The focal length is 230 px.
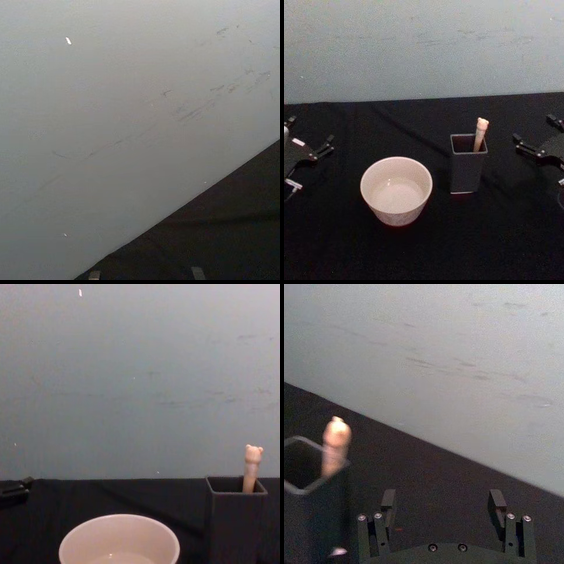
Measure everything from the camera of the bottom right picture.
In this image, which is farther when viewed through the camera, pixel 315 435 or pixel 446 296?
pixel 315 435

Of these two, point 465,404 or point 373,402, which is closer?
point 465,404

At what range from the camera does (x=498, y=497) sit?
15.0cm

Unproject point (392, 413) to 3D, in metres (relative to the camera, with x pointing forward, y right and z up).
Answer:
(0.521, -0.071, 0.024)

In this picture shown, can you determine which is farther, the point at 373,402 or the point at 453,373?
the point at 373,402

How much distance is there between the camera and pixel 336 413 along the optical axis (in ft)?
1.715

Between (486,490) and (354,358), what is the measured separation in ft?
1.275

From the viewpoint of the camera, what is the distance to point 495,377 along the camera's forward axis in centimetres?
39.6

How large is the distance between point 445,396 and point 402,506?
221 mm

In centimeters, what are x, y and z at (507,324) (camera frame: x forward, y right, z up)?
(35.8, 13.2, 15.7)

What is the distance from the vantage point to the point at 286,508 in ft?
0.616

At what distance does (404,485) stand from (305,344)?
1.413 feet

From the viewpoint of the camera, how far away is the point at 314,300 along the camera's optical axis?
1.647 ft

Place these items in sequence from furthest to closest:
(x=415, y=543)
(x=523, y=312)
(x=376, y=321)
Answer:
1. (x=376, y=321)
2. (x=523, y=312)
3. (x=415, y=543)

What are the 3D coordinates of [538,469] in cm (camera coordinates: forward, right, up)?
(42.1, 21.5, -8.6)

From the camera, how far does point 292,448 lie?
220 millimetres

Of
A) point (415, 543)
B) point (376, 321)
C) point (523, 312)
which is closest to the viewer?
point (415, 543)

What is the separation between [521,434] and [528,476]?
9.0 centimetres

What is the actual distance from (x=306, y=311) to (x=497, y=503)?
0.576 m

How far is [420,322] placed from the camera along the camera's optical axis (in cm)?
41.8

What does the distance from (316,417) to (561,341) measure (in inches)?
18.84

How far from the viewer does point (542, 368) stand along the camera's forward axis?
1.176ft

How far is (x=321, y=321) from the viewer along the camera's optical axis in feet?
1.684
